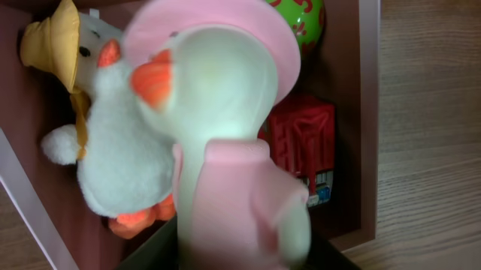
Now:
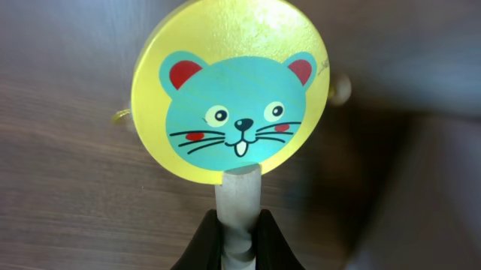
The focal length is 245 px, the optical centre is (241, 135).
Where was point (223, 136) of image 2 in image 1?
moved
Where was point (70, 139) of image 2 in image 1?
out of view
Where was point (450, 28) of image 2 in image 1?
out of view
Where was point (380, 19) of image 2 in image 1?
out of view
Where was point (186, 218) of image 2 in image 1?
out of view
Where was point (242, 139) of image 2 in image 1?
moved
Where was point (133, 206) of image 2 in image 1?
out of view
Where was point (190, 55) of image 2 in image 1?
out of view
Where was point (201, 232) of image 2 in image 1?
on the gripper
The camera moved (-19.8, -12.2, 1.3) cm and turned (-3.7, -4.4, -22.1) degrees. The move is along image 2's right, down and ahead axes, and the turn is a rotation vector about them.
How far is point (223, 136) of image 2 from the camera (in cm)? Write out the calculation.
Match in image 1: it moved, so can't triangulate
Depth by eye ≈ 6.4 cm
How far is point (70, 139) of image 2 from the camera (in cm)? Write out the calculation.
Match in image 1: out of view, so can't triangulate
Depth by eye ≈ 15.7 cm
